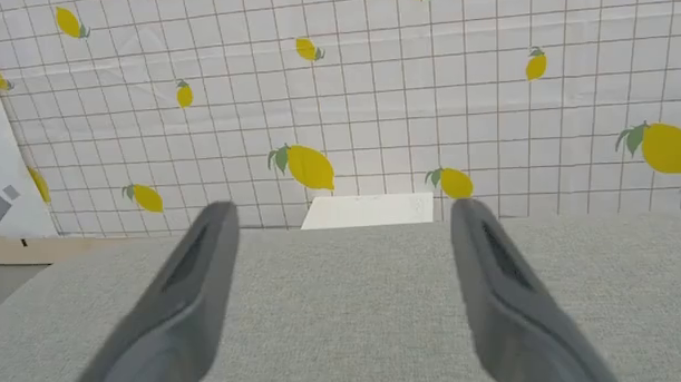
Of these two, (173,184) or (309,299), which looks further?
(173,184)

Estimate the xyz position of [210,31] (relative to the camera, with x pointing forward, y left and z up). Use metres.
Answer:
(0.913, 0.223, 0.272)

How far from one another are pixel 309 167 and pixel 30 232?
664 mm

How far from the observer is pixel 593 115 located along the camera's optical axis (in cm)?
89.1

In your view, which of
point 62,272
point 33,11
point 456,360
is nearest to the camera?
point 456,360

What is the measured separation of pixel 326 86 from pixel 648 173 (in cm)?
56.0

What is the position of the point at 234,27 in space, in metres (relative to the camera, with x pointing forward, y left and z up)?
(0.903, 0.179, 0.276)

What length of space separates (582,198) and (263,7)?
63.4 cm

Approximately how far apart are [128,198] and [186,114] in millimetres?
242

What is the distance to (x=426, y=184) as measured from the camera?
989 millimetres

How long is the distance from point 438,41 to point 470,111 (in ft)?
0.428

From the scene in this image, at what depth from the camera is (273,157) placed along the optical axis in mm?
1007

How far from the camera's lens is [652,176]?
36.35 inches

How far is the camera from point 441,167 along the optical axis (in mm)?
970

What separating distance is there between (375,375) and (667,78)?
78.3cm

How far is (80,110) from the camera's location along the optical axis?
40.02 inches

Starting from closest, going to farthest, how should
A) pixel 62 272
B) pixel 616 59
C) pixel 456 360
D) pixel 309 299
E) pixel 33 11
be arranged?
1. pixel 456 360
2. pixel 309 299
3. pixel 62 272
4. pixel 616 59
5. pixel 33 11

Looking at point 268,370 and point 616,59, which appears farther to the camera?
point 616,59

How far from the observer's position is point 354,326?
13.43 inches

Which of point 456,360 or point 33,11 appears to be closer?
point 456,360

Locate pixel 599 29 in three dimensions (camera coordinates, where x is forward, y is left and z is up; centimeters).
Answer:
(83.2, -39.1, 24.7)

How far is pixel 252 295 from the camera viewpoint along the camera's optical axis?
0.392m

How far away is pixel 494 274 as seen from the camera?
0.342 ft
